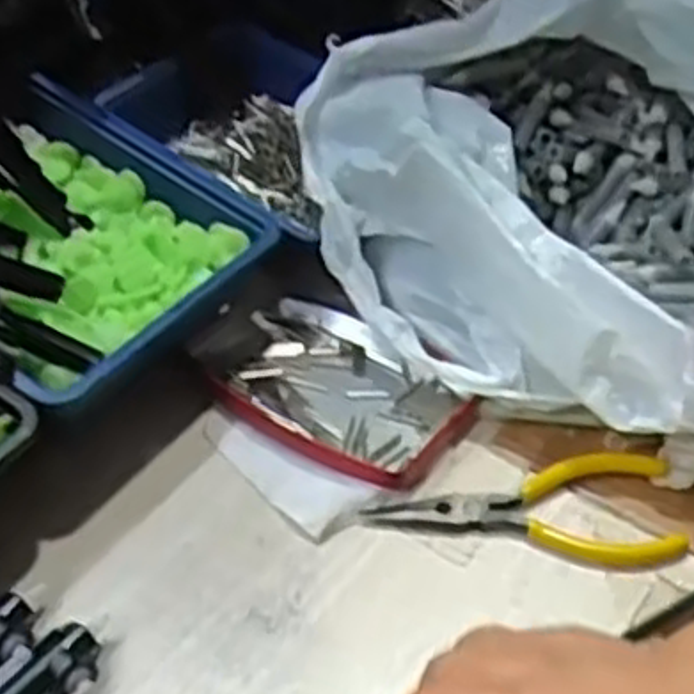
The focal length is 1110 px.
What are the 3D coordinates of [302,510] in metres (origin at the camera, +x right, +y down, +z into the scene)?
(-0.018, 0.066, 0.451)

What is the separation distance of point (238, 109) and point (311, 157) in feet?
0.33

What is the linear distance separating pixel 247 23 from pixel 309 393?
0.23m

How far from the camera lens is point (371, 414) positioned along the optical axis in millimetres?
493

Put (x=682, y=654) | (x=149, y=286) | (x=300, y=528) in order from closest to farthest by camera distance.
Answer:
(x=682, y=654) → (x=300, y=528) → (x=149, y=286)

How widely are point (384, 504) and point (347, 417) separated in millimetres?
55

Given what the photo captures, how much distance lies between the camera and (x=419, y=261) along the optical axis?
1.665 ft

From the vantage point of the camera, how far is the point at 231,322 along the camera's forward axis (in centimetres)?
53.7

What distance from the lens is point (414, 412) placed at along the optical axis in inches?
19.30

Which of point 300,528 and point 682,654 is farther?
point 300,528

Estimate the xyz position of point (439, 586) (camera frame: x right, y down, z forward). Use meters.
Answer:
(0.036, 0.094, 0.432)

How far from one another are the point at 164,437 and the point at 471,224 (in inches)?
6.38

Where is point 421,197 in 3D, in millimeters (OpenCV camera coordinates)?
(34, -67, 498)

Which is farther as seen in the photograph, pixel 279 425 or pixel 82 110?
pixel 82 110

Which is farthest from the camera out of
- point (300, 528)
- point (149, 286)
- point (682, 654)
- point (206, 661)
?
point (149, 286)

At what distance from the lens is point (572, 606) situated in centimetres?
42.3

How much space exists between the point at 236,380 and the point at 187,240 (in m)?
0.07

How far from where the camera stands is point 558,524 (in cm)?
45.1

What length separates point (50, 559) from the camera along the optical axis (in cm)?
43.3

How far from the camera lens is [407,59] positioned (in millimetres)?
565

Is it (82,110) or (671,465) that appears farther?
(82,110)

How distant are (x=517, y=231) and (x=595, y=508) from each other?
0.12m

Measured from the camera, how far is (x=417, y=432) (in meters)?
0.48
